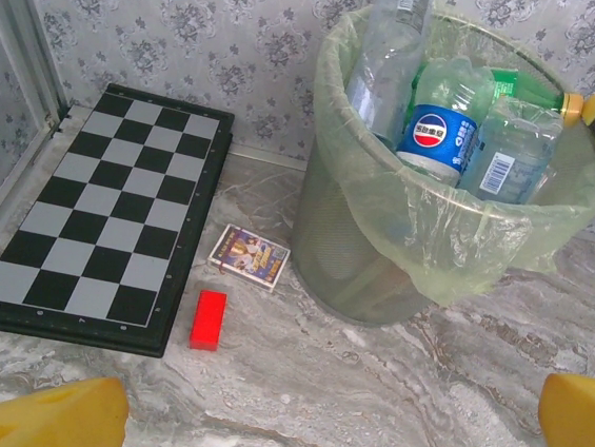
Input: Is the small red block seen at x=204, y=338 to the right of the chessboard seen at x=92, y=272 or to the left of it, in the image?
Output: right
Input: To bring the chessboard seen at x=92, y=272 to the bin seen at x=389, y=240, is the motion to the right or to the left in the image?
Output: right
Input: left or right: which way does the chessboard seen at x=92, y=272 go to reach the blue-labelled bottle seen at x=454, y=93?
Output: right
Input: In the image, should the bin seen at x=389, y=240 move up or down to reach the blue-labelled bottle?
Output: up
Input: Considering only the image's vertical axis, to reach the blue-labelled bottle, which way does the chessboard seen at x=92, y=272 need to move?
Output: up
Input: Toward the small red block seen at x=204, y=338 in the image: is the blue-labelled bottle moved up or down?
Output: down
Input: Is the gripper opening of 10 mm wide enough to fit around the small red block seen at x=204, y=338? (Y/N)
Output: N
